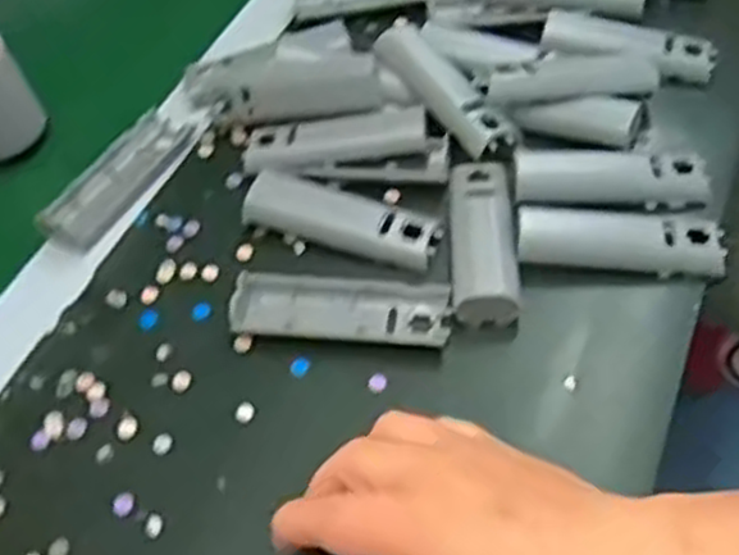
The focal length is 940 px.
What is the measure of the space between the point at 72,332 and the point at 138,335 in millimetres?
35

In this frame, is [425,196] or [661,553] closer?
[661,553]

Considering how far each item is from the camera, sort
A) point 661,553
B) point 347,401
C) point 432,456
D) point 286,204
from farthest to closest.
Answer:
point 286,204, point 347,401, point 432,456, point 661,553

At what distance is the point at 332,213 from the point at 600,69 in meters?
0.188

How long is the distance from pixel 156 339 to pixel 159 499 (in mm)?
90

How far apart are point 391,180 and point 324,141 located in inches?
1.86

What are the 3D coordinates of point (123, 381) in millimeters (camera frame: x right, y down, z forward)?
(-119, 50, 459)

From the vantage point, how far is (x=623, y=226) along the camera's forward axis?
1.563ft

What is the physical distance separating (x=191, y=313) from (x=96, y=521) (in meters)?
0.116

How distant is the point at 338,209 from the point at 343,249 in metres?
0.023

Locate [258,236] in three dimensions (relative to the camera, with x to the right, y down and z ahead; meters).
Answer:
(-0.060, -0.022, 0.512)

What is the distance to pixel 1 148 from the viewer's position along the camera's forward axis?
1.875 ft

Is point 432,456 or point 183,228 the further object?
point 183,228

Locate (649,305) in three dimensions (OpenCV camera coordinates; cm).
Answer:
(14.2, 1.4, 46.7)

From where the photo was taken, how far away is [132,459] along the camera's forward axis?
429 mm

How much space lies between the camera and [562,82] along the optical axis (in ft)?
1.767

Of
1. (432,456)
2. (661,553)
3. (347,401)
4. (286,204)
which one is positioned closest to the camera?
(661,553)

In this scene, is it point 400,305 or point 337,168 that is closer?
point 400,305

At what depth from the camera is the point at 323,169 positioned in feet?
1.704

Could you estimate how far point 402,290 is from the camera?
18.40 inches

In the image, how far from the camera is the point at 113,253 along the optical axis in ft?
1.682

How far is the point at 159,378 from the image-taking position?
1.499 feet

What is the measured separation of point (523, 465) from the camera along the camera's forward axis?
0.342 metres
